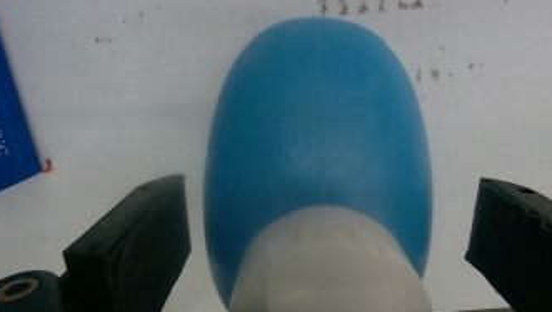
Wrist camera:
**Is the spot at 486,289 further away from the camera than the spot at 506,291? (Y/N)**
Y

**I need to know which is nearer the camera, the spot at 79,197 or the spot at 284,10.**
the spot at 284,10

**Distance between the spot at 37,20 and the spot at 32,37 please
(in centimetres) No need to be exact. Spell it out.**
one centimetre

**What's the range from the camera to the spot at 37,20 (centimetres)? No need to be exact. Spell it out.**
twenty-two centimetres

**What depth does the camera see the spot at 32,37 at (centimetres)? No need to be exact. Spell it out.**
twenty-three centimetres

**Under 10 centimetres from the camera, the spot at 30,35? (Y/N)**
N

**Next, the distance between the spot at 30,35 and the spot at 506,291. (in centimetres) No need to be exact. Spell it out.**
twenty-seven centimetres

